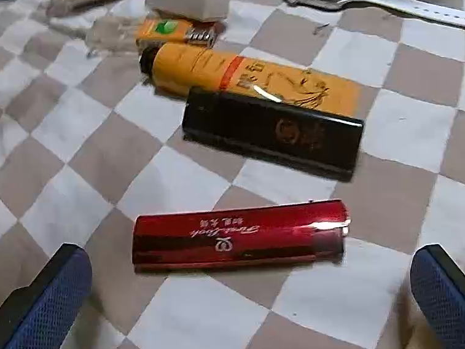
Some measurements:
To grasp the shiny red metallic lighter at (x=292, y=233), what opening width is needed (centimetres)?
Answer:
2.1 cm
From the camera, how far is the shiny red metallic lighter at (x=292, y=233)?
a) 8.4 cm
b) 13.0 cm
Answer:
b)
